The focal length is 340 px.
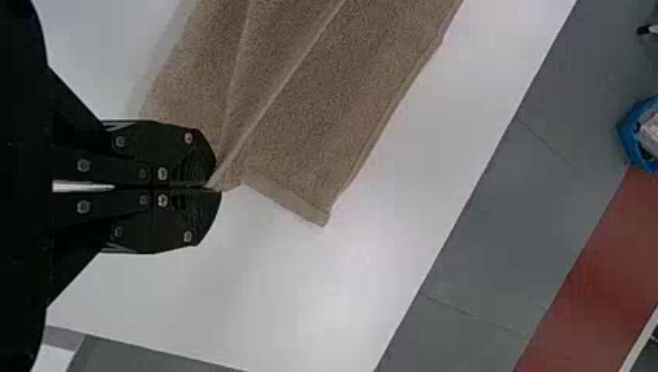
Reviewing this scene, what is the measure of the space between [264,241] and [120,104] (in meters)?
0.15

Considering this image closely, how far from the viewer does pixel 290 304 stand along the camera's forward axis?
323 millimetres

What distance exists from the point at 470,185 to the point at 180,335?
1.043 feet

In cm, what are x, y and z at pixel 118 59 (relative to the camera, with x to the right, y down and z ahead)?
(-15.5, -9.0, 24.0)

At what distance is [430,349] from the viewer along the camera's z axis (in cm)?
148.6

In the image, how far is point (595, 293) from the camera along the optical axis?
1784 mm

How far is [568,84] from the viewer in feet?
4.67

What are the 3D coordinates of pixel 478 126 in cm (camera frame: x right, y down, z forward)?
(15.0, -6.0, 34.8)

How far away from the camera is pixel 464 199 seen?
1.183 ft

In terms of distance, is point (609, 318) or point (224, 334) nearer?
point (224, 334)

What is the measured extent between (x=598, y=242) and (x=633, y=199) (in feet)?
0.97

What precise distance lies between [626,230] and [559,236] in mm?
482

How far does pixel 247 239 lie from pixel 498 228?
142.4 centimetres

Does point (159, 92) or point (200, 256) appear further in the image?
point (200, 256)

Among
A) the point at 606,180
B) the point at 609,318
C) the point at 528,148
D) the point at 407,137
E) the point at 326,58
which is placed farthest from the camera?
the point at 609,318

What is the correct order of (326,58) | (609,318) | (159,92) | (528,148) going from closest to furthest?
(159,92)
(326,58)
(528,148)
(609,318)

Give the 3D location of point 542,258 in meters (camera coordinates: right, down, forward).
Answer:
(0.994, 0.352, 1.596)

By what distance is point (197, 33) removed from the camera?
24.3 cm

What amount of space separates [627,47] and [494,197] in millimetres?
915

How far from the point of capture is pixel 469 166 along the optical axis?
0.35 metres

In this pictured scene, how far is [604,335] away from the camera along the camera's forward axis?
1.89 m

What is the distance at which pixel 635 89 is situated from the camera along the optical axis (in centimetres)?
155.5

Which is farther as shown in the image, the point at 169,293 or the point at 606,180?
the point at 606,180
